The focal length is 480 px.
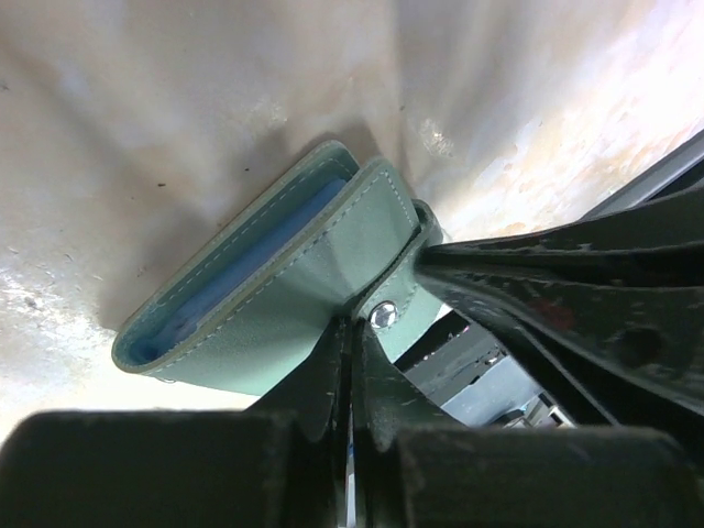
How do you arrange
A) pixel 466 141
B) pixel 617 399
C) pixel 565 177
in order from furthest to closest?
pixel 565 177, pixel 466 141, pixel 617 399

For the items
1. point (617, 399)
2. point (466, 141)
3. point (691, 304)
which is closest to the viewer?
point (691, 304)

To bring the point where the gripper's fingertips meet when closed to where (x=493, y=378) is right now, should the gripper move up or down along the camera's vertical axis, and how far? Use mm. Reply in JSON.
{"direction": "down", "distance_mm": 83}

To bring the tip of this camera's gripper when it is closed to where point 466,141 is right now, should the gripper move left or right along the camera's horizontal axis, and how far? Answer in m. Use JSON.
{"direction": "right", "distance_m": 0.036}

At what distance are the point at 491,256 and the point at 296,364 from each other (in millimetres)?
62

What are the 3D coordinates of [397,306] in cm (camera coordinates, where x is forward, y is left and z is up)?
(15.5, -1.5, -1.4)

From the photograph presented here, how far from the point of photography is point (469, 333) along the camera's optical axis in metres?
0.288

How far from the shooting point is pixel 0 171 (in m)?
0.074

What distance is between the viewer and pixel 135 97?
0.255 ft

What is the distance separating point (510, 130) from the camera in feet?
0.508

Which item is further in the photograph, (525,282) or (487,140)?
(487,140)

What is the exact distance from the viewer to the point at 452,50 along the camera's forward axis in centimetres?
11.3

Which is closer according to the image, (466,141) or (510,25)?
(510,25)

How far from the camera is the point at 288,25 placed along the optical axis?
8.5 cm

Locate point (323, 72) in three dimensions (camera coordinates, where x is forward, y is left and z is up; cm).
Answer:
(9.6, 0.6, 3.9)

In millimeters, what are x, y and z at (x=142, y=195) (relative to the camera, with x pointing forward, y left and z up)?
(92, 41, 13)

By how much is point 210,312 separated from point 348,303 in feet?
0.137

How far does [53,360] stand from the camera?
0.109m

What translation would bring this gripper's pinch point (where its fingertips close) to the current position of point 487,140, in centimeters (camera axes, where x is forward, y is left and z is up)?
(0.2, -4.5, 5.9)

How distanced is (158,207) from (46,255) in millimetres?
22

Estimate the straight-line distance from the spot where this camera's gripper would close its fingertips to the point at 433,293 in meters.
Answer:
0.029

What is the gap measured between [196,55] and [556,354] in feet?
0.332

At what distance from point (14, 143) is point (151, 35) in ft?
0.088

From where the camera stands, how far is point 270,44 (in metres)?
0.085

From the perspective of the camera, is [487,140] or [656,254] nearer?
[656,254]

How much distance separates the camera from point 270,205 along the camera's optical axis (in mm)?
109

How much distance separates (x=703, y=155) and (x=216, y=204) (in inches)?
12.84
